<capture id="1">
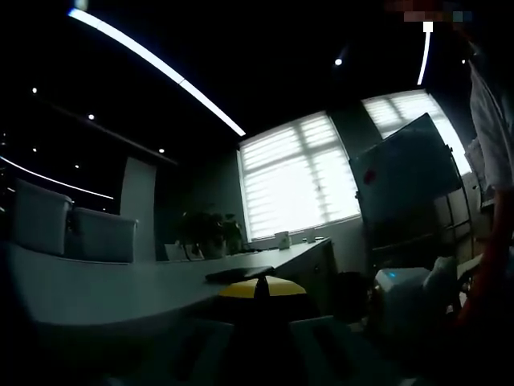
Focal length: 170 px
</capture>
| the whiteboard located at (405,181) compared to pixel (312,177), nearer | The whiteboard located at (405,181) |
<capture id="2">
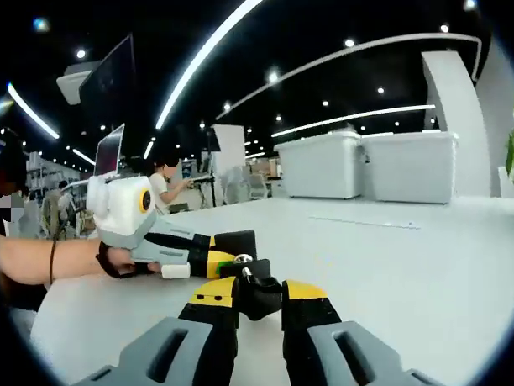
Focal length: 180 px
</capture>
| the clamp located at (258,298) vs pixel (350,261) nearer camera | The clamp located at (258,298) |
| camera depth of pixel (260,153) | 5.11m |
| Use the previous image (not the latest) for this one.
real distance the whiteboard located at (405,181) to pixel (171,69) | 2.28m |
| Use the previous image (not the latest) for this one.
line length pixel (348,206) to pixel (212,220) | 1.71m |
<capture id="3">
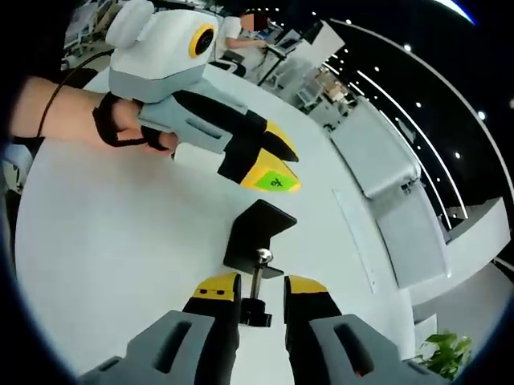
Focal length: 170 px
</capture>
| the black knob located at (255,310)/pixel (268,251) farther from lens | Pixel (268,251) |
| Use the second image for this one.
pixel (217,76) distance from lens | 2.91m |
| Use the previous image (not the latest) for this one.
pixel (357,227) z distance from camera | 0.33m |
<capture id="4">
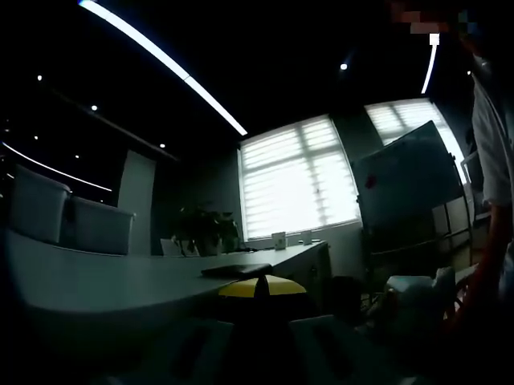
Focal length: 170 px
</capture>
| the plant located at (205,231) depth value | 0.88m |
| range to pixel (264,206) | 2.56m |
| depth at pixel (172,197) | 3.27m |
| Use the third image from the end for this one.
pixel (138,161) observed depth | 4.44m |
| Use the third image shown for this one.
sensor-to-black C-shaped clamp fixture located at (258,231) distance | 0.18m |
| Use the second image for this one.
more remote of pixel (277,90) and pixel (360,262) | Pixel (277,90) |
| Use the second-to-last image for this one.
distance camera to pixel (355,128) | 0.65m |
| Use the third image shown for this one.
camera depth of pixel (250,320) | 0.10m |
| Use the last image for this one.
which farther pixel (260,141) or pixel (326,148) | Pixel (260,141) |
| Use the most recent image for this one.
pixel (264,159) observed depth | 2.81m |
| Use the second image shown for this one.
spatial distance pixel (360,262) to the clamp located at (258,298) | 0.16m |
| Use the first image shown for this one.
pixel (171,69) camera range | 1.19m |
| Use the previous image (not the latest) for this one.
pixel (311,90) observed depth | 2.74m |
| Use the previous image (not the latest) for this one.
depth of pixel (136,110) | 0.08m |
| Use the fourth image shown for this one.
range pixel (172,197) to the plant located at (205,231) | 2.88m |
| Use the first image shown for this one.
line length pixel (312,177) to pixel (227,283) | 2.24m |
